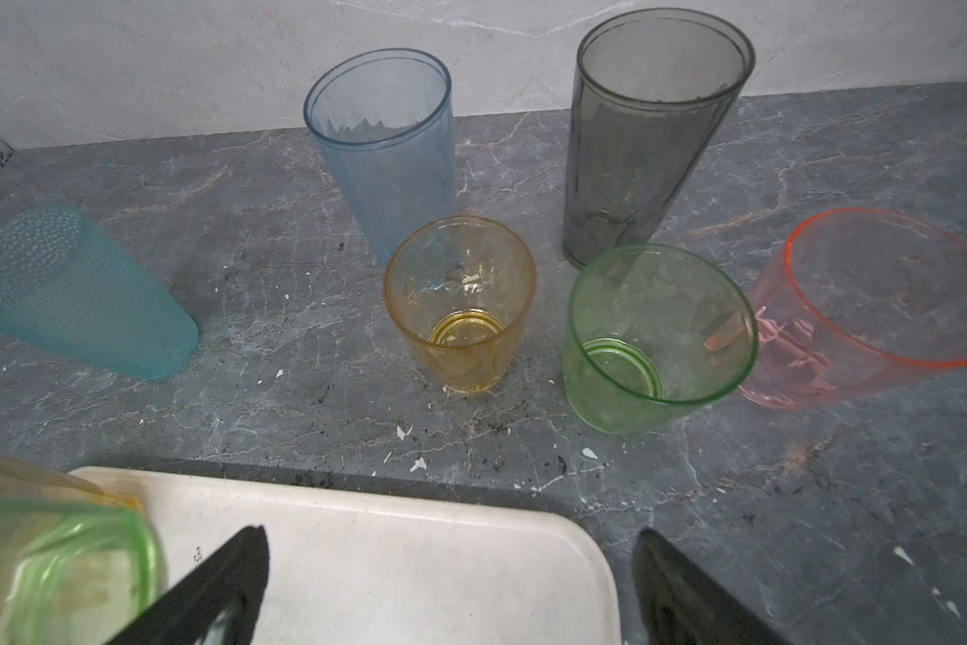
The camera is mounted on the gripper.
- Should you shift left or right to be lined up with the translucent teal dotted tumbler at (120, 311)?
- Left.
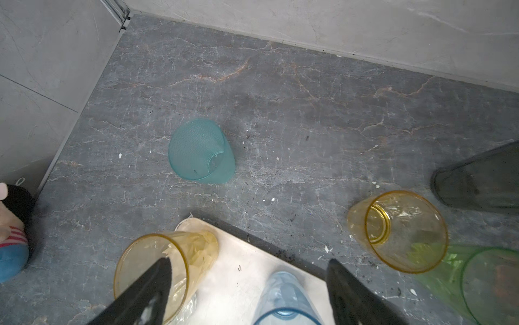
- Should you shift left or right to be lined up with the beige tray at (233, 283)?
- Left.
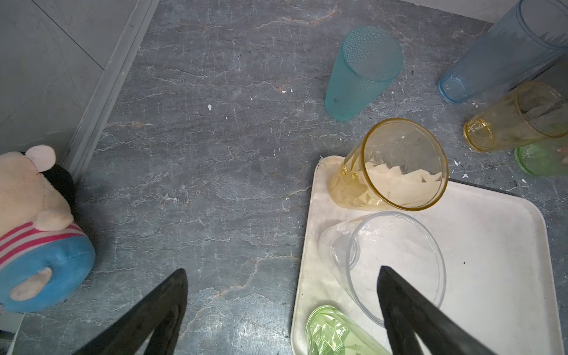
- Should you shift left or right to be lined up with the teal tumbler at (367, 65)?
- Right.
